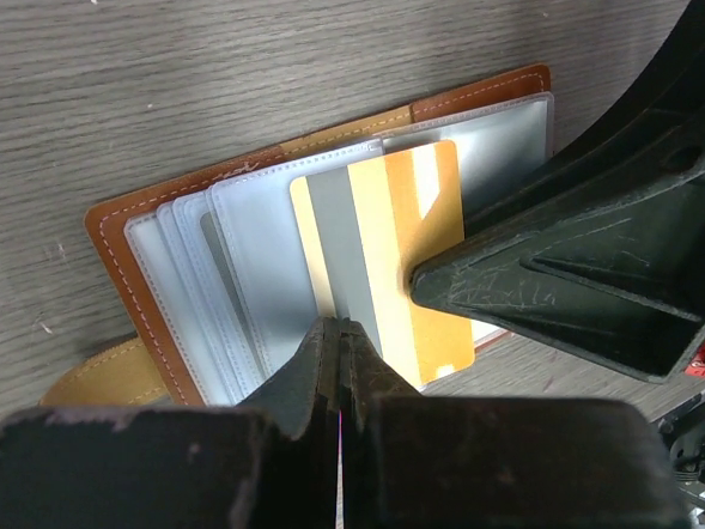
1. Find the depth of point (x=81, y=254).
5.0 inches, roughly.
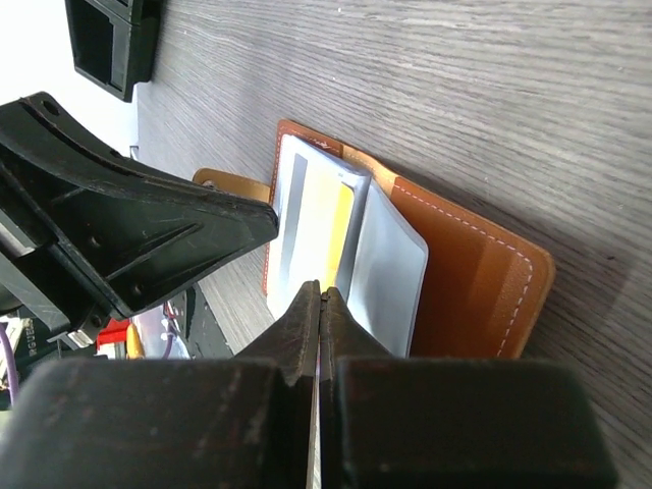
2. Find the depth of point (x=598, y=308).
3.5 inches, roughly.
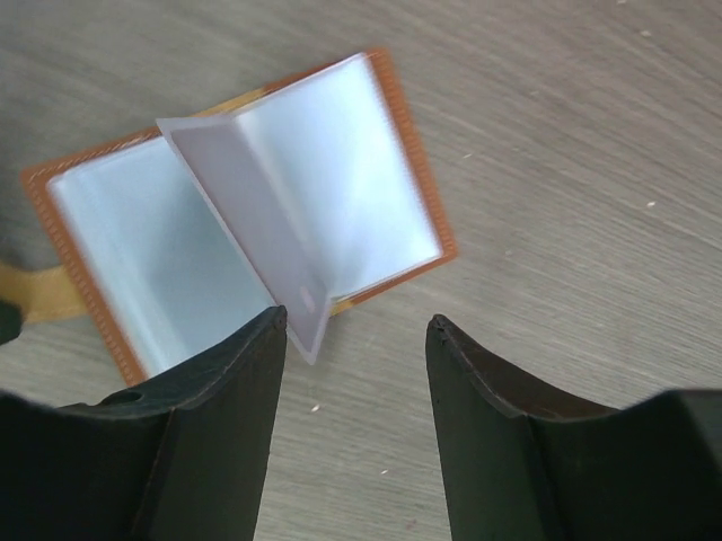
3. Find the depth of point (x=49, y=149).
6.9 inches, roughly.
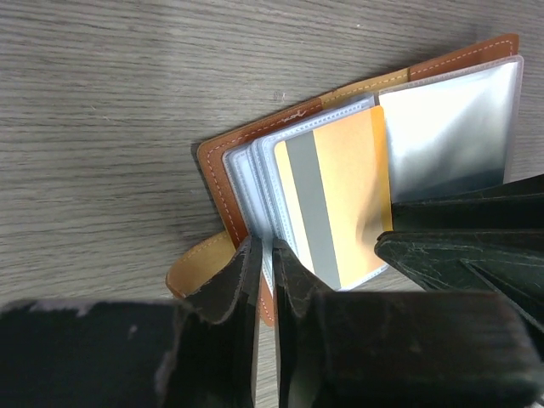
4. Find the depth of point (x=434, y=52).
6.5 inches, roughly.
